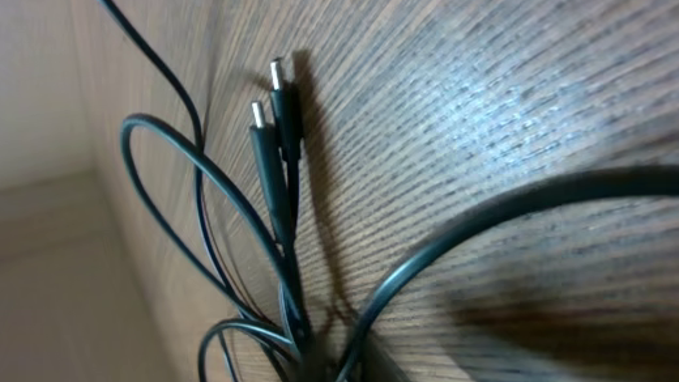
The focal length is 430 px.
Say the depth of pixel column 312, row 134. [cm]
about 11.8 centimeters
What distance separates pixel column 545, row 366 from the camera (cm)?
about 7.5 centimeters
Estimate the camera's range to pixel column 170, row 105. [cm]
about 22.8 centimeters
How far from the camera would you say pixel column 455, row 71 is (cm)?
about 7.4 centimeters
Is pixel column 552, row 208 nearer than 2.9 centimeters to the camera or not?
no
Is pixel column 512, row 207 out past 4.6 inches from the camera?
no
